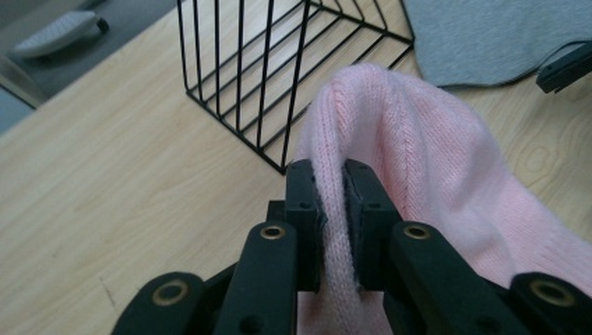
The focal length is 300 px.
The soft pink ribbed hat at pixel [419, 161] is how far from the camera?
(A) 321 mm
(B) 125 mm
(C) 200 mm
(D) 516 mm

(B) 125 mm

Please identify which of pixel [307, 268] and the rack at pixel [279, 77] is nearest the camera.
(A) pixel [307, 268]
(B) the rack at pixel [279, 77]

(A) pixel [307, 268]

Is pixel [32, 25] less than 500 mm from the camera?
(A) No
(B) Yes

(A) No

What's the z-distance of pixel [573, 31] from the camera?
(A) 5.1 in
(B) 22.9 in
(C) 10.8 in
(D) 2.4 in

(C) 10.8 in

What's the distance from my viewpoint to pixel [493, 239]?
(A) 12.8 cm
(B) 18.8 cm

(B) 18.8 cm

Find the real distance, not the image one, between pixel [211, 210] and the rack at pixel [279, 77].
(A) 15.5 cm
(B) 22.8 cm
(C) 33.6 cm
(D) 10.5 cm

(A) 15.5 cm

